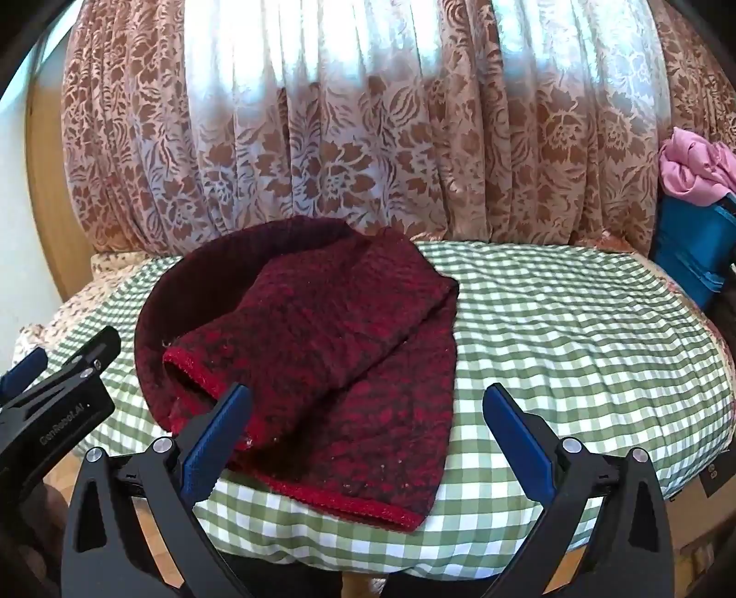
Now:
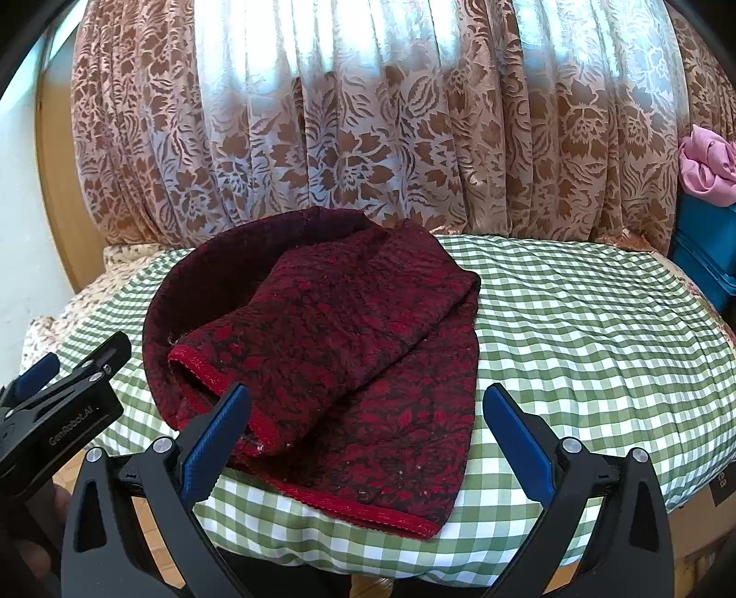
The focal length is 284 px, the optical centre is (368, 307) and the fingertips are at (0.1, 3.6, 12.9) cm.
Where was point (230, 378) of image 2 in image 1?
[221, 378]
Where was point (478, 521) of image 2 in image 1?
[460, 513]
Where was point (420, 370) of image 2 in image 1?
[400, 371]
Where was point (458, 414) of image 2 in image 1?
[438, 412]
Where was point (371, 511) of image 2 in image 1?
[356, 503]
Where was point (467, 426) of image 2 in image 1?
[445, 422]
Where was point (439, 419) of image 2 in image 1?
[419, 416]
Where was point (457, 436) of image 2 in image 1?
[437, 432]
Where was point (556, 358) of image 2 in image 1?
[533, 357]
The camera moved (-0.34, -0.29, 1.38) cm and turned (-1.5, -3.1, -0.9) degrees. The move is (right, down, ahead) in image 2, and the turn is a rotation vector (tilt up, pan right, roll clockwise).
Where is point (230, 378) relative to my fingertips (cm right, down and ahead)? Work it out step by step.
Match in image 1: (221, 378)
Lens distortion: too large to triangulate
Depth ≈ 18.4 cm
Right of the camera ≈ -10.0 cm
Down from the camera ≈ 5.2 cm
From the fingertips = (right, down, depth) − fingertips = (-10.0, 5.2, 18.4) − (0.1, 3.6, 12.9) = (-10.1, 1.6, 5.5) cm
Would the fingertips close on that exact spot? no
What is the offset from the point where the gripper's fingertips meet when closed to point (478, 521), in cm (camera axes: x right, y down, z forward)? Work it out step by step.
Match in image 1: (460, 513)
Lens distortion: too large to triangulate
Depth ≈ 15.7 cm
Right of the camera ≈ 8.3 cm
Down from the camera ≈ 16.2 cm
From the fingertips = (right, down, depth) − fingertips = (8.3, 16.2, 15.7) − (0.1, 3.6, 12.9) = (8.2, 12.6, 2.8) cm
Would the fingertips close on that exact spot? no
